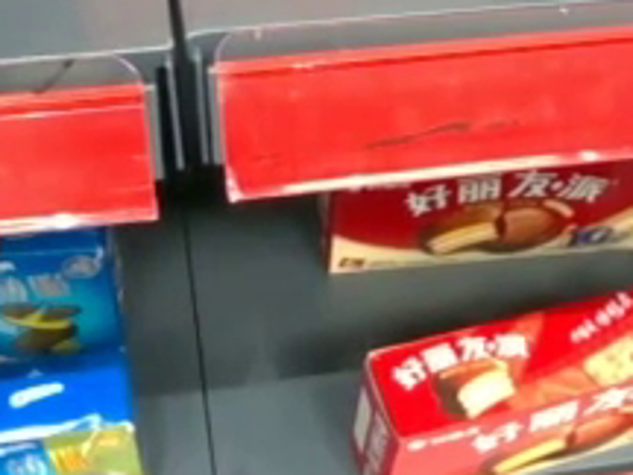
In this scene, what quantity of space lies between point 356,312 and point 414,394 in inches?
5.87

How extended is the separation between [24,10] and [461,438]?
36.5 centimetres

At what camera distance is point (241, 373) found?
0.66 m

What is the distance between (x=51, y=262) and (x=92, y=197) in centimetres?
28.7

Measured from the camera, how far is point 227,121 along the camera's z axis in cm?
29.0

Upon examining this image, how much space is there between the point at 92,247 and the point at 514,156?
326 mm

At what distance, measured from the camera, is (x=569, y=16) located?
293mm

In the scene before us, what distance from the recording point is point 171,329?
0.68m

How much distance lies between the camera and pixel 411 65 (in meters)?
0.29

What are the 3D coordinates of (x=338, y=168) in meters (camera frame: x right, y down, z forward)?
(0.006, -0.022, 0.300)

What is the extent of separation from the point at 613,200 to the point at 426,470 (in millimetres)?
252

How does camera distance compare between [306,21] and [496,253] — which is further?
[496,253]

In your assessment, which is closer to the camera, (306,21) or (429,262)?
(306,21)

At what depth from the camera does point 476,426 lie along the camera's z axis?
21.46 inches

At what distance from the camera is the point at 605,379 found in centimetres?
55.8

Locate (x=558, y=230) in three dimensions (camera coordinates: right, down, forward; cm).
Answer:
(17.7, -0.6, 70.9)

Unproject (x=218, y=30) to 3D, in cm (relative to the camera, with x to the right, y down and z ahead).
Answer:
(-3.0, -6.2, 28.4)

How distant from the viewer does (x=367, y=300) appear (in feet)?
2.30

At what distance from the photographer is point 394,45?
0.29 m

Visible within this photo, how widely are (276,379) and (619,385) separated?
9.07 inches
